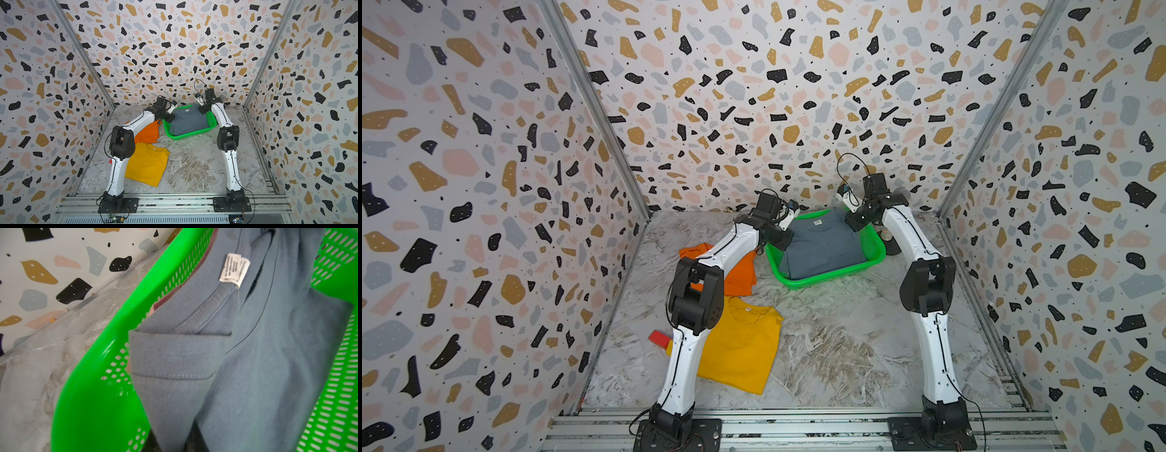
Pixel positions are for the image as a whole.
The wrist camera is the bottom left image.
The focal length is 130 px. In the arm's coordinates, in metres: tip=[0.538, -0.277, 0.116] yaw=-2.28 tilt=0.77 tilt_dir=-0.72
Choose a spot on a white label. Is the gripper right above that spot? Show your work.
White label: pixel (234, 269)
Where the gripper would land: (177, 414)
Error right in the image ≈ 0.048 m
Error up in the image ≈ 0.106 m
Image right, in the arm's axes = (cos(yaw), sin(yaw)) = (cos(-2.28), sin(-2.28)) = (-0.651, -0.759)
Image up, in the arm's axes = (-sin(yaw), cos(yaw)) = (0.759, -0.651)
Move = error right · image right + error up · image up = 0.048 · (-0.651, -0.759) + 0.106 · (0.759, -0.651) = (0.049, -0.105) m
Target = tip + move = (0.538, -0.277) + (0.049, -0.105) = (0.587, -0.382) m
Length of the move = √(0.049² + (-0.105)²) = 0.116 m
Lined up (within 0.02 m)? 0.116 ≥ 0.02, so no
